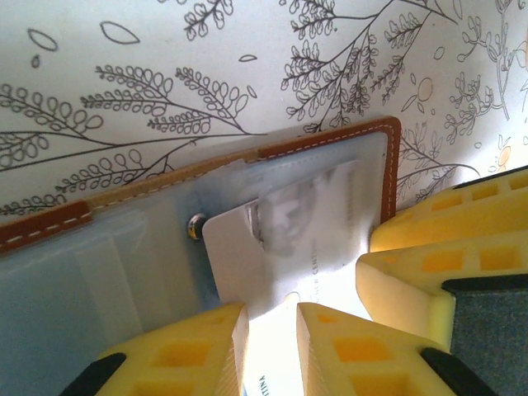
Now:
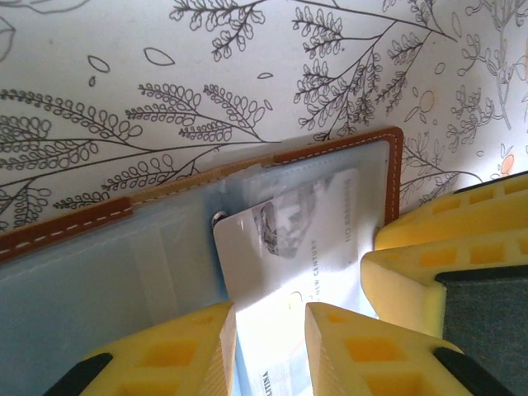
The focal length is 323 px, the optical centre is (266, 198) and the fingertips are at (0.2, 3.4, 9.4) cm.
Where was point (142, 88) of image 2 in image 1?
[100, 71]
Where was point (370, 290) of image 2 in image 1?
[367, 296]
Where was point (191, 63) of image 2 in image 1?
[160, 41]
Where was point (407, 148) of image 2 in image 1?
[404, 140]
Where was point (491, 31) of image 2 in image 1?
[492, 13]
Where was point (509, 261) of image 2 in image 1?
[525, 267]
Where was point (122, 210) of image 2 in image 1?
[79, 217]
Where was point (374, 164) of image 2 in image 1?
[370, 158]
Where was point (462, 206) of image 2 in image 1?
[465, 203]
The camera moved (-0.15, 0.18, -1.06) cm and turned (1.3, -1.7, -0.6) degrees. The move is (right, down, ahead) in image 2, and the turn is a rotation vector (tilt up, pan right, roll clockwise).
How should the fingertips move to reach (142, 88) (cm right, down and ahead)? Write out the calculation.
Match in image 1: (100, 71)
Lens distortion: small
Corrected for the turn = (100, 71) rotated by (-1.3, 1.7, 0.6) degrees = (115, 80)
Disparity in x = 115 - 142 = -27 px
Pixels from centre = 115 - 266 = -151 px
Depth = (focal length · move right - pixels from centre · move ahead) / disparity = (323 · (-0.15) - (-151) · (-1.06)) / (-27) = (-48.45 - 160.06) / (-27) = -208.51 / (-27) = 7.7 cm
Right of the camera = (x - centre x) · depth / focal length = (142 - 266) · 7.7 / 323 = -3.0 cm
Down from the camera = (y - centre y) · depth / focal length = (88 - 198) · 7.7 / 323 = -2.6 cm
Offset = (right, down, depth) - fingertips = (-3.0, -2.6, 7.7) - (0.2, 3.4, 9.4) = (-3.2, -6.0, -1.7) cm
Between the fingers? no
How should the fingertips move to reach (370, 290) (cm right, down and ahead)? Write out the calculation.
Match in image 1: (367, 296)
Lens distortion: small
Corrected for the turn = (367, 296) rotated by (-1.3, 1.7, 0.6) degrees = (377, 306)
Disparity in y = 306 - 290 = 16 px
Pixels from centre = 306 - 198 = 108 px
Depth = (focal length · move down - pixels from centre · move ahead) / disparity = (323 · 0.18 - 108 · (-1.06)) / 16 = (58.14 - (-114.48)) / 16 = 172.62 / 16 = 10.8 cm
Right of the camera = (x - centre x) · depth / focal length = (370 - 266) · 10.8 / 323 = 3.5 cm
Down from the camera = (y - centre y) · depth / focal length = (290 - 198) · 10.8 / 323 = 3.1 cm
Offset = (right, down, depth) - fingertips = (3.5, 3.1, 10.8) - (0.2, 3.4, 9.4) = (3.3, -0.3, 1.4) cm
Between the fingers? maybe
